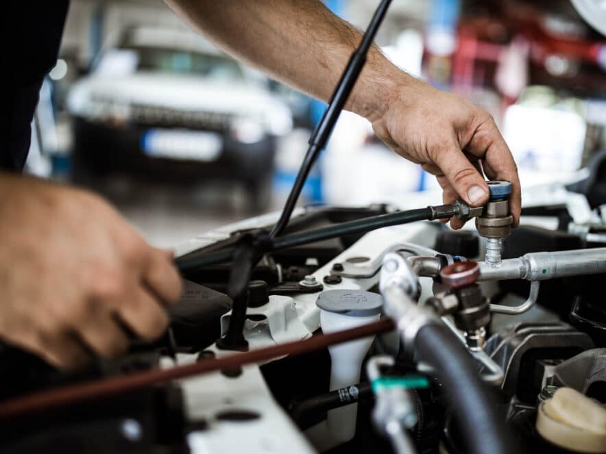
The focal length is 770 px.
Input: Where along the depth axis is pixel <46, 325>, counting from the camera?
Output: 89.7 centimetres
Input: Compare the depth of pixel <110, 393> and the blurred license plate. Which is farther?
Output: the blurred license plate
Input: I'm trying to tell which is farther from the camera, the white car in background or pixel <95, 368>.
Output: the white car in background
